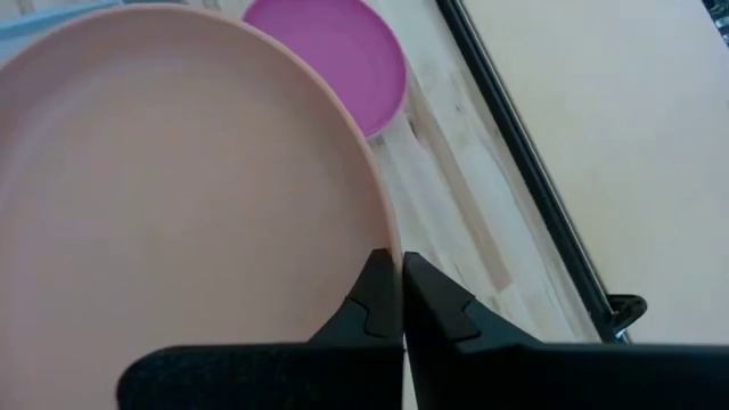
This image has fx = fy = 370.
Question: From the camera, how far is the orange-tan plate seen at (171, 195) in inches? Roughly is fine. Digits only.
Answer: 6

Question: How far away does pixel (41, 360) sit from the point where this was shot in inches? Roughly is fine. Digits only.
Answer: 6

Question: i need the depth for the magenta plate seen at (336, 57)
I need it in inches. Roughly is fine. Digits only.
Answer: 17

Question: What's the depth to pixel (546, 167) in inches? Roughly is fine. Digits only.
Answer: 22

